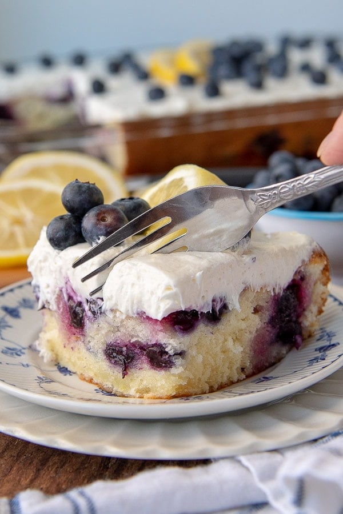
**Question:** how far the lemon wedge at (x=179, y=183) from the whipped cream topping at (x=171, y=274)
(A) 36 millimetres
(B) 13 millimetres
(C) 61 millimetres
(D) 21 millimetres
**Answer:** C

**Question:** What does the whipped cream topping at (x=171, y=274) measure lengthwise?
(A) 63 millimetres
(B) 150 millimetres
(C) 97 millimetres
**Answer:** C

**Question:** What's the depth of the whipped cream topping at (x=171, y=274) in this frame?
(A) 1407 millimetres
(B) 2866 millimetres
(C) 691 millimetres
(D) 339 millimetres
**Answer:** D

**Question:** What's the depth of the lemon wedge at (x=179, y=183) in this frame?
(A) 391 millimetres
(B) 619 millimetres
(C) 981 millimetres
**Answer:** A

